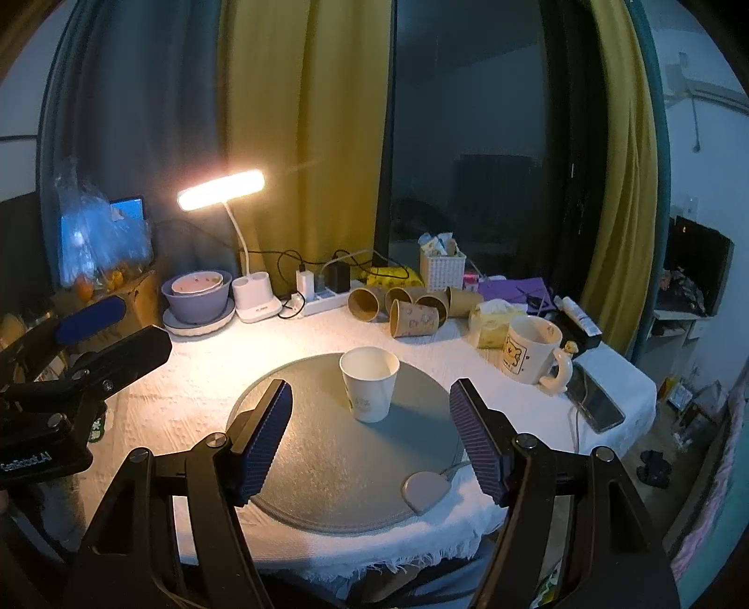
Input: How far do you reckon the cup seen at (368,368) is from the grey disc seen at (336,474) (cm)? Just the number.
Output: 14.6
